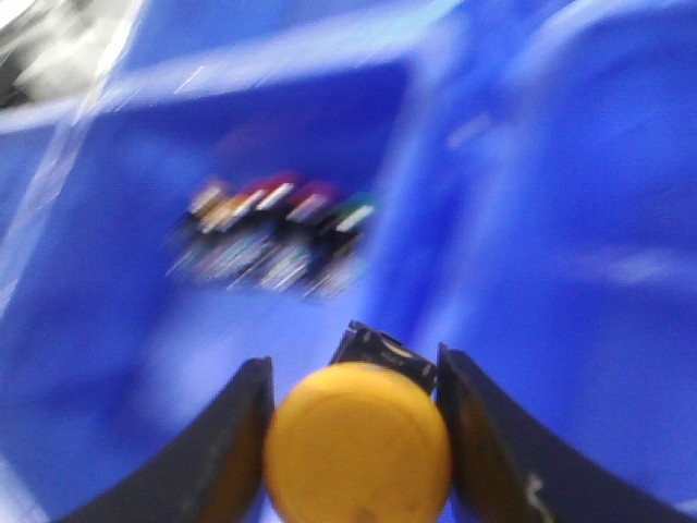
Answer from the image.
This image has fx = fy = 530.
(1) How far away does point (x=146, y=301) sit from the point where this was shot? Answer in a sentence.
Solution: It's roughly 24.0 in from the lens.
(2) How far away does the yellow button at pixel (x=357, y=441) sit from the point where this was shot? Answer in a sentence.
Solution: It's roughly 4.0 in from the lens.
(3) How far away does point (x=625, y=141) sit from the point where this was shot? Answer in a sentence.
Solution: It's roughly 11.2 in from the lens.
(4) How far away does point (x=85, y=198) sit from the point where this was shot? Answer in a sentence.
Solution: It's roughly 21.9 in from the lens.
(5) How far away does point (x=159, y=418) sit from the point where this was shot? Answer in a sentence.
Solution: It's roughly 21.8 in from the lens.
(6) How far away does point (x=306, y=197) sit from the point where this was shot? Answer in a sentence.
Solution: It's roughly 17.6 in from the lens.
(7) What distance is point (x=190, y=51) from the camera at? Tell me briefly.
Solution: 24.2 in.
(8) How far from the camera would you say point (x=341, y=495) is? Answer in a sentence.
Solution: It's roughly 3.9 in from the lens.
